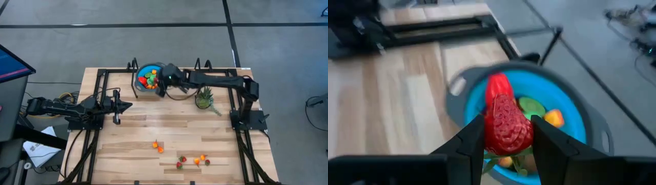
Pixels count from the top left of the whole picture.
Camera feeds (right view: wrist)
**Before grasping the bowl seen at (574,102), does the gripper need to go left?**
no

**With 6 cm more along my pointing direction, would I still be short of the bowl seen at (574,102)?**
yes

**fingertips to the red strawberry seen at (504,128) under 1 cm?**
no

